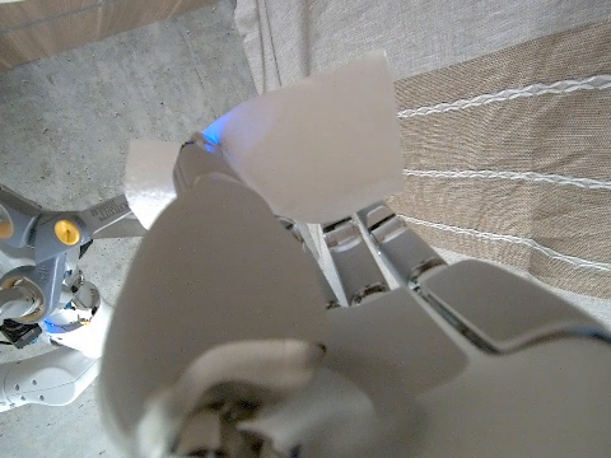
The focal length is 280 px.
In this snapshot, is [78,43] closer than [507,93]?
No

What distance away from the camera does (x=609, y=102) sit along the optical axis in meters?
0.329

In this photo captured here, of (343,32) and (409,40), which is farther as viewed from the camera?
(343,32)

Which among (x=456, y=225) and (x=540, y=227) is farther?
(x=456, y=225)

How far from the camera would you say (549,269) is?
0.456 metres

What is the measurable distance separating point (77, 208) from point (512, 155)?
2.892 feet

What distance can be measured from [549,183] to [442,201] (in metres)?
0.165

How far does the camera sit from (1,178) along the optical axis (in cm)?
56.9

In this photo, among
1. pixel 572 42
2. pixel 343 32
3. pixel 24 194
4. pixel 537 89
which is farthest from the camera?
pixel 24 194

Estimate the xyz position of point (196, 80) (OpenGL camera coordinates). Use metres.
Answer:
(-0.294, 0.364, -0.749)

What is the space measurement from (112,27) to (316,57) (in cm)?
42.4

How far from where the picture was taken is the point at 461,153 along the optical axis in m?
0.485

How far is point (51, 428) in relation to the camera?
0.696 metres

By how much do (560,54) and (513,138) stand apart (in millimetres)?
99

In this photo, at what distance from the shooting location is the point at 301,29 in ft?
2.100

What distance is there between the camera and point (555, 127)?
37.5 cm

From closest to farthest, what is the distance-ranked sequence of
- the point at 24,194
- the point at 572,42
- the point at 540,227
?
1. the point at 572,42
2. the point at 540,227
3. the point at 24,194

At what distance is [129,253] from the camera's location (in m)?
0.751

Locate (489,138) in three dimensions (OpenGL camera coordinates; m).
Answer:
(0.269, 0.123, -0.441)

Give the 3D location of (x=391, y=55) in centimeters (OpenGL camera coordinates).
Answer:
(14.2, 26.7, -49.3)

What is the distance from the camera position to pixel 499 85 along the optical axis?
15.79 inches

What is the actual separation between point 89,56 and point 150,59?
128 millimetres

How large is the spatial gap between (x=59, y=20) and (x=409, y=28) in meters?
0.548
